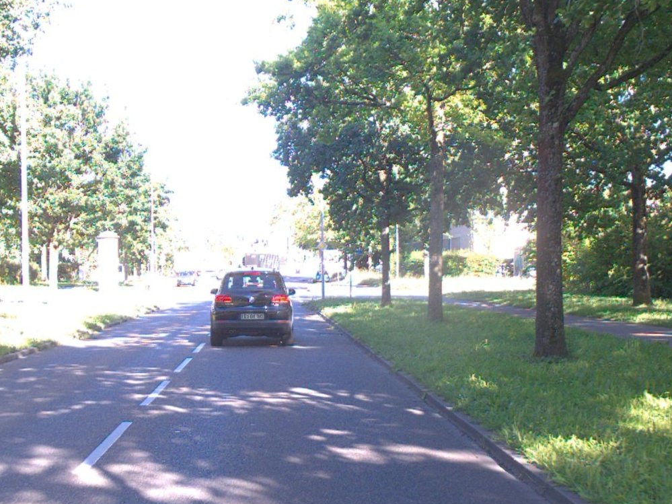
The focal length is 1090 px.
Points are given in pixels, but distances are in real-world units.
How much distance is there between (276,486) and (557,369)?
8474 mm

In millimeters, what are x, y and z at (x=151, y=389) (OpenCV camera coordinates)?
(-2454, 1754, 14372)

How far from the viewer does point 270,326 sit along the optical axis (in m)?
22.7

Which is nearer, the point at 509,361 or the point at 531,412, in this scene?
the point at 531,412

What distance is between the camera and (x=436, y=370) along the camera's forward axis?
49.0ft

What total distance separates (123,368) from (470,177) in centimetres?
2116

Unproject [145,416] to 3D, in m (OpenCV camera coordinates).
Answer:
(-2.05, 1.69, 11.62)

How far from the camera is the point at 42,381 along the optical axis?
52.8 feet

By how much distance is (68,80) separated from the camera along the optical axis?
49574 mm

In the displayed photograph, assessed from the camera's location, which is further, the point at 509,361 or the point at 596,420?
the point at 509,361

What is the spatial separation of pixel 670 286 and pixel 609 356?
2872 cm

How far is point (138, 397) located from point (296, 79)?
1588 cm

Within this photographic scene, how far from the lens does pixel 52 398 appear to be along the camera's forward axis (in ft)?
45.1

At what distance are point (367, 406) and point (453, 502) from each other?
5524 mm

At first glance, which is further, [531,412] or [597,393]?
[597,393]

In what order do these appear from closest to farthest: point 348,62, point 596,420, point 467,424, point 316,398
point 596,420
point 467,424
point 316,398
point 348,62

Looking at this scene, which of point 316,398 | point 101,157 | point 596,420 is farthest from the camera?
point 101,157

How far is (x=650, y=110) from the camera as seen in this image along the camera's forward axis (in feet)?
109

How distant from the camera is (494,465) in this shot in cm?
883

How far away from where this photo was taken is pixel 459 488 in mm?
7876

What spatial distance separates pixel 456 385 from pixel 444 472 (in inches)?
186

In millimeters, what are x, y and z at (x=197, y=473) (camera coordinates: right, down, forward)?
(-1066, 1623, 8309)

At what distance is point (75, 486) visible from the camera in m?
7.71
